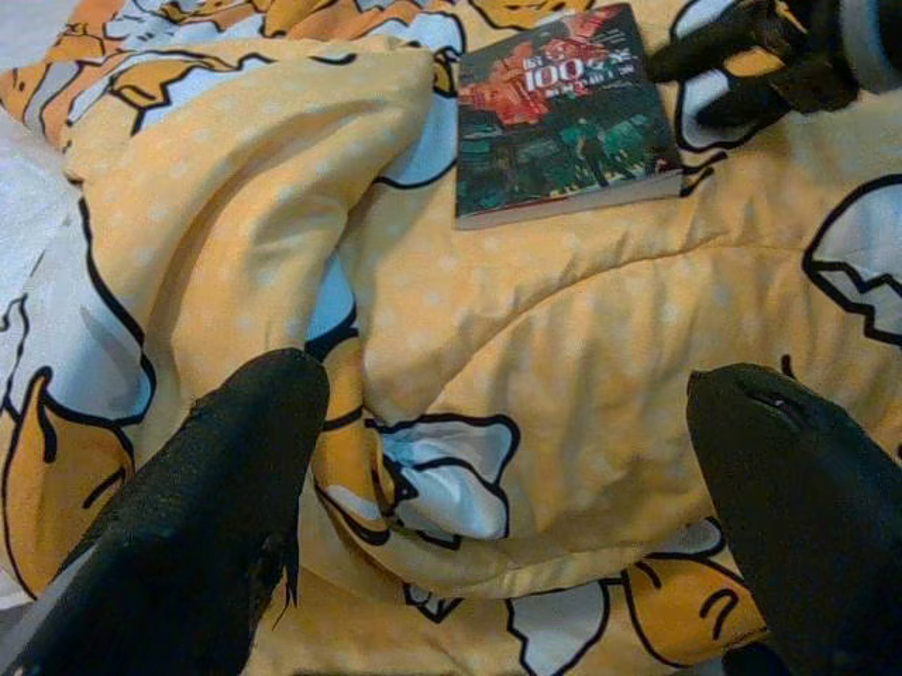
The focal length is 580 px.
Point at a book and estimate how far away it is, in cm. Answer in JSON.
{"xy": [561, 120], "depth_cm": 39.3}
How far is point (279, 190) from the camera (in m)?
0.314
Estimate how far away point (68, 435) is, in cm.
31.5
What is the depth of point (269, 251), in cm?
30.5
